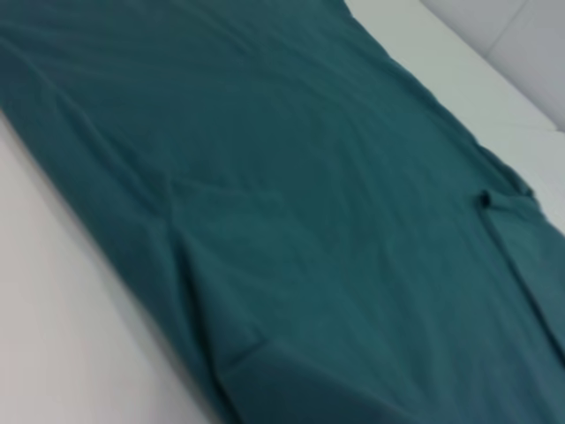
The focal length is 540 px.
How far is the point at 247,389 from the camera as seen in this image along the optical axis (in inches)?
9.29

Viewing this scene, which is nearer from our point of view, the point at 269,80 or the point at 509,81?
the point at 269,80

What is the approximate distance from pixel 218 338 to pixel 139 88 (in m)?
0.21

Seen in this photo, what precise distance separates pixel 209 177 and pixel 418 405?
18.1cm

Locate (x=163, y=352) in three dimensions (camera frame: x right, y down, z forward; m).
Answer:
(-0.051, 0.062, 0.242)

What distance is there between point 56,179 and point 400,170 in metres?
0.30

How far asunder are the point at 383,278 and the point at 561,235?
273 mm

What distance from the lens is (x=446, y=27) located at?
1.01m

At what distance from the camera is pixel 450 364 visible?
0.33 meters

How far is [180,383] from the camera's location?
0.773 feet

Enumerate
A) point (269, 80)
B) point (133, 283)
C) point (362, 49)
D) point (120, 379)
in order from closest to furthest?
point (120, 379), point (133, 283), point (269, 80), point (362, 49)

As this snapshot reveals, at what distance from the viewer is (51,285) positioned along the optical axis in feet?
0.79

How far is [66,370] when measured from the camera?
8.52 inches

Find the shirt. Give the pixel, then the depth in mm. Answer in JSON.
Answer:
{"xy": [309, 222], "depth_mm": 361}

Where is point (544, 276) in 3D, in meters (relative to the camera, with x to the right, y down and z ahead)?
(0.229, 0.053, 0.465)

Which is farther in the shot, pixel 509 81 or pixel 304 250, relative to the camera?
pixel 509 81

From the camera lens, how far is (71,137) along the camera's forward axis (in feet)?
1.02

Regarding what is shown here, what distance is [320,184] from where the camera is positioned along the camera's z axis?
15.88 inches
